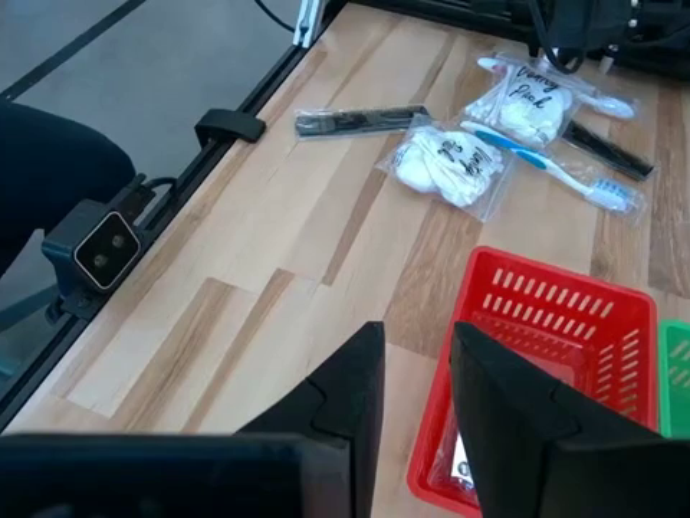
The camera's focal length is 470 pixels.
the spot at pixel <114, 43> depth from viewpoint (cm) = 194.3
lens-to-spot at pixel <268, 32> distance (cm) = 198.9
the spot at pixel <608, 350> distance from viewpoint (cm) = 28.8
